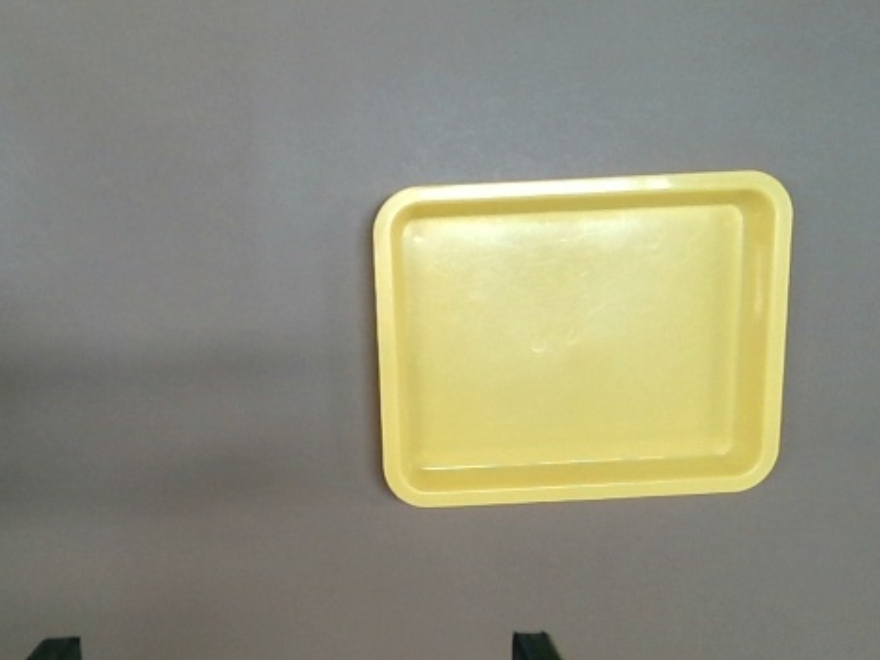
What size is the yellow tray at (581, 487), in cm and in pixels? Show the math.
Actual size ≈ 33.6 cm
Edges: (378, 349), (786, 330)
Size in the image = √((786 − 378)² + (349 − 330)²) = 408 px
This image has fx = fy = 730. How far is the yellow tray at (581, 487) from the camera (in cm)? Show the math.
Distance from the camera = focal length × actual size / size in the image = 730 × 33.6 / 408 = 60.1 cm
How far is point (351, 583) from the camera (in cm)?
65.9
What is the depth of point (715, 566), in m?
0.654
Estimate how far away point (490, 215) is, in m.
0.599
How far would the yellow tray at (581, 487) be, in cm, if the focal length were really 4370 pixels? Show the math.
Distance from the camera = focal length × actual size / size in the image = 4370 × 33.6 / 408 = 359.9 cm
